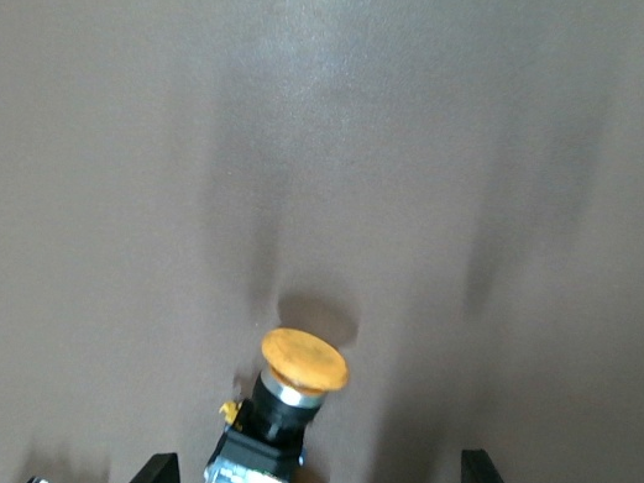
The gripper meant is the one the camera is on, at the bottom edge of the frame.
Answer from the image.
Prompt: What is the remaining forward travel for the fingers to reach the yellow button at (307, 361)? Reply in plain English.
Response: About 1.0 inches along the axis.

Prompt: Is the yellow button at (307, 361) on the gripper's line, within 0.55 inches? (yes/no)
Response: no

